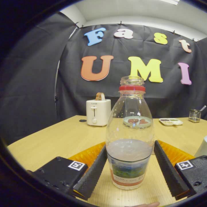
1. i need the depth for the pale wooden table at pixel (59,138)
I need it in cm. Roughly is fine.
I'd estimate 36cm.
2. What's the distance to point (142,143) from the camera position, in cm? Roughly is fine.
9cm.
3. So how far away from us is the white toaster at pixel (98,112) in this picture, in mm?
Roughly 524mm from the viewpoint.
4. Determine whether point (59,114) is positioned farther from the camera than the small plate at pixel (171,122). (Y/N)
Y
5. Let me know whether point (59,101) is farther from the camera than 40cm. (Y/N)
Y
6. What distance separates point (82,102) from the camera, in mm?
Its depth is about 846mm.
